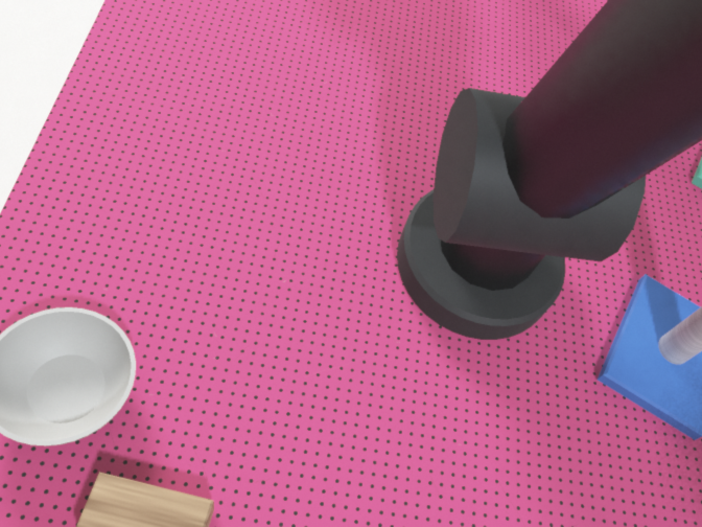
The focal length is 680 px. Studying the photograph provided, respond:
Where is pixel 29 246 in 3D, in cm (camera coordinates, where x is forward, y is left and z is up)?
(54.0, 24.5, 1.3)

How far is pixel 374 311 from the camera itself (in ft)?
1.833

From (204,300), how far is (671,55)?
1.250 ft

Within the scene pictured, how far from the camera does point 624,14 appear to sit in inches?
11.25

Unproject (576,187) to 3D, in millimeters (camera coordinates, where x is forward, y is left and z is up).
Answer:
(387, -130, 44)

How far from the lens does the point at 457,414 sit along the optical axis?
52.5 centimetres

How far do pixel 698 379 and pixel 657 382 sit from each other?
4.0 cm

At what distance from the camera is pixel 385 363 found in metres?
0.537

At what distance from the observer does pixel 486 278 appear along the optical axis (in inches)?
20.98

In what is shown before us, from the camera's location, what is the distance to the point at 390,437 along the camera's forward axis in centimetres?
50.7

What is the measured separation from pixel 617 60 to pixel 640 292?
1.145ft

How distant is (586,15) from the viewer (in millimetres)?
807

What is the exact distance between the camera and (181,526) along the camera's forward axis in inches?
16.77

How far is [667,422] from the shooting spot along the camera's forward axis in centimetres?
54.7

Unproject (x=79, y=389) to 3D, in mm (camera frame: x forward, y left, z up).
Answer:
(487, 187, -87)
